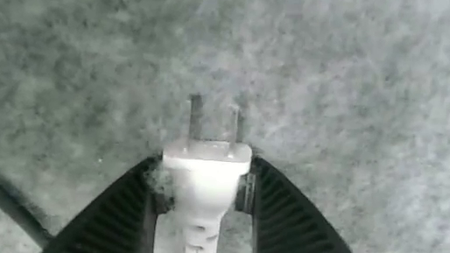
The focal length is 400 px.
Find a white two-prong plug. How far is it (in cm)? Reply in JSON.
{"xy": [206, 168], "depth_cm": 11.2}
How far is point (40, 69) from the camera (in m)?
0.111
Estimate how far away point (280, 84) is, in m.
0.119
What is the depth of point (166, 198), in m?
0.115
